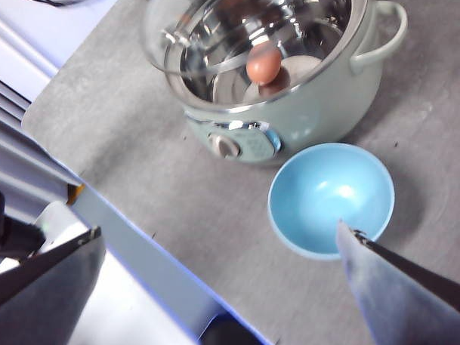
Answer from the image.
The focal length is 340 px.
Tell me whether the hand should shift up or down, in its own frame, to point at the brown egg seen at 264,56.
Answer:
up
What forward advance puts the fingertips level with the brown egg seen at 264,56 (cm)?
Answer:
32.5
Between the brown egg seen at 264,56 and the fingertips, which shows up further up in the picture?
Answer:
the brown egg seen at 264,56
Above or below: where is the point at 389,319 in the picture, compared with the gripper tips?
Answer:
below
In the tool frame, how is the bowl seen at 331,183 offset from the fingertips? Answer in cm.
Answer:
right: 12.2, down: 8.0, forward: 23.9
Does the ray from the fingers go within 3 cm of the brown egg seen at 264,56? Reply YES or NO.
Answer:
NO
